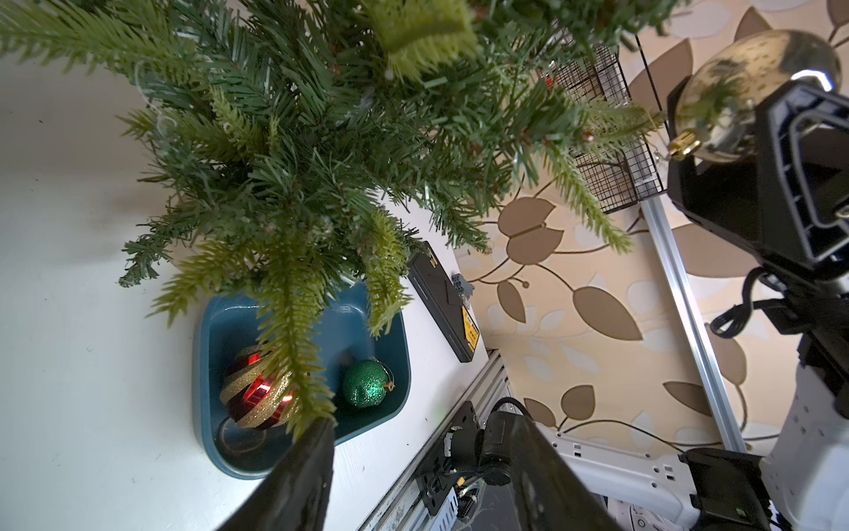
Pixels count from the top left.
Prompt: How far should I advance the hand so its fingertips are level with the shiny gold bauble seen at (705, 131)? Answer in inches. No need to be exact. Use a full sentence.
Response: The along-axis distance from the fingertips to the shiny gold bauble seen at (705, 131) works out to 5in.

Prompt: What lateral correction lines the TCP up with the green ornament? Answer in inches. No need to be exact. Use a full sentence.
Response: The left-right offset of the green ornament with respect to the end effector is 3in to the left.

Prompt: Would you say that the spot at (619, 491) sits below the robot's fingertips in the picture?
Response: Yes.

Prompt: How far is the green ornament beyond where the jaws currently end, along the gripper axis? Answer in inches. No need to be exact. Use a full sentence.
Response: Measured along the approach axis, the fingertips are short of the green ornament by 8in.

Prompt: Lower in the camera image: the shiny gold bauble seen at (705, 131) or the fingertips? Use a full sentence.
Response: In the camera image, the fingertips appear lower than the shiny gold bauble seen at (705, 131).

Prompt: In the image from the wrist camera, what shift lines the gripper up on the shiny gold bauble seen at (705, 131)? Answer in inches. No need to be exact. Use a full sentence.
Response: To aim the arm at the shiny gold bauble seen at (705, 131), jog it 6in to the right and 3in up.

